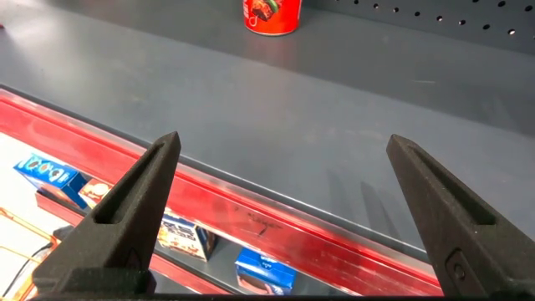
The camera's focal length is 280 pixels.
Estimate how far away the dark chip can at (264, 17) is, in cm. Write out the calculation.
Actual size: about 5.8 cm
Opposite edges: (244, 17), (298, 17)
Size in pixels = 298 - 244 = 54 px
Distance = focal length * actual size / size in pixels = 280 * 5.8 / 54 = 30.1 cm
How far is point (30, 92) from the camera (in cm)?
22.8
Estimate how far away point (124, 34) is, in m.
0.282
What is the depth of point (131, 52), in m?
0.266
